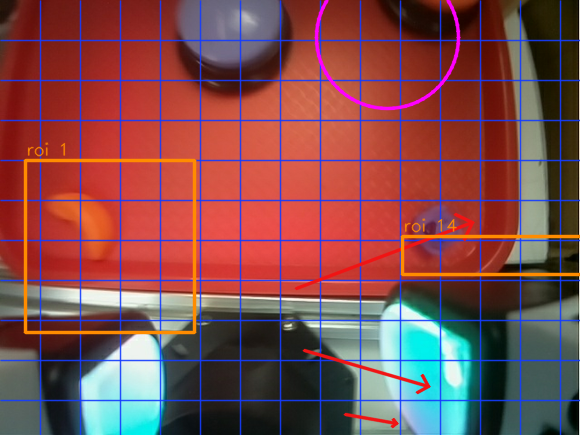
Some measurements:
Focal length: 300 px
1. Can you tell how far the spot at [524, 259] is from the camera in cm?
22.8
